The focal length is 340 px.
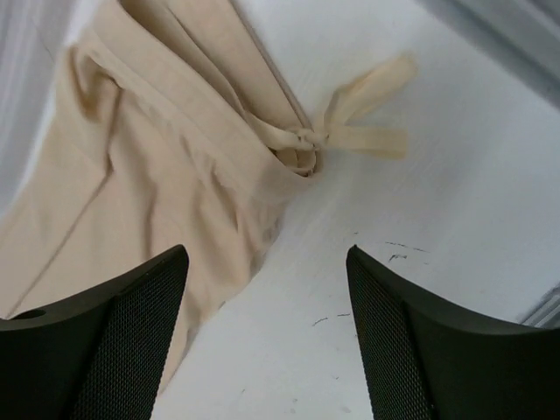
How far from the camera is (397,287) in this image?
0.098 metres

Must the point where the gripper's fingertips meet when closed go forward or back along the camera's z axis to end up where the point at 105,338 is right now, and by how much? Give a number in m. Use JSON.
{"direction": "back", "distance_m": 0.069}

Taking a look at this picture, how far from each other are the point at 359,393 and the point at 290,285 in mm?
142

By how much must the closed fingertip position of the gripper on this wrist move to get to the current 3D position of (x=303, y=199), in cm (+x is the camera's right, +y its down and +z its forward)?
(2.3, -2.8, 10.7)

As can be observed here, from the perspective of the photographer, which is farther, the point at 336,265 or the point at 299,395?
the point at 299,395

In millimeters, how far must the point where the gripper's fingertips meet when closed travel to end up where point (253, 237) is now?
120

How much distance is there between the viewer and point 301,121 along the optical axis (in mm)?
233

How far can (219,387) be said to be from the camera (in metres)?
0.334

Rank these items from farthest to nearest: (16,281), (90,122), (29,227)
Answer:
1. (16,281)
2. (29,227)
3. (90,122)

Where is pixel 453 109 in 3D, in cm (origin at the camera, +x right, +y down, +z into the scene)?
(11.6, -7.1, 22.8)

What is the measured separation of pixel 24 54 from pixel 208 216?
0.161 metres

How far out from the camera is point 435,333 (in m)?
0.066

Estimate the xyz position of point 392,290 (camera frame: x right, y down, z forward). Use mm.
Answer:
(31, 21, 95)

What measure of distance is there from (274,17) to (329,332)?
0.250 meters

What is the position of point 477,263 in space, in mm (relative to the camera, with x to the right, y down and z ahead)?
(158, 39, 273)

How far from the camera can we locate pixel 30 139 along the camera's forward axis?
246mm

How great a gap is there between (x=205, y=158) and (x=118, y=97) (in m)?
0.071

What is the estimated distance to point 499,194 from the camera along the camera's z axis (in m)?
0.250

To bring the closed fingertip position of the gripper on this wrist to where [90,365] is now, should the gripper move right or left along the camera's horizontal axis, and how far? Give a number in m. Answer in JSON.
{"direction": "left", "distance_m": 0.035}

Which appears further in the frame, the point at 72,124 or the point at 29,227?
the point at 29,227

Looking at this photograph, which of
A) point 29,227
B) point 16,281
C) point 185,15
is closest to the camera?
point 185,15

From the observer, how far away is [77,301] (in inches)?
3.39

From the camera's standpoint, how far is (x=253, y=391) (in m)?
0.334

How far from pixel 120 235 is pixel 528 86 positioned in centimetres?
31.1

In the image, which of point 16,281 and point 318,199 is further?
point 16,281

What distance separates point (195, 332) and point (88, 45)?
0.773 feet

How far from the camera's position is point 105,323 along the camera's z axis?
0.080m
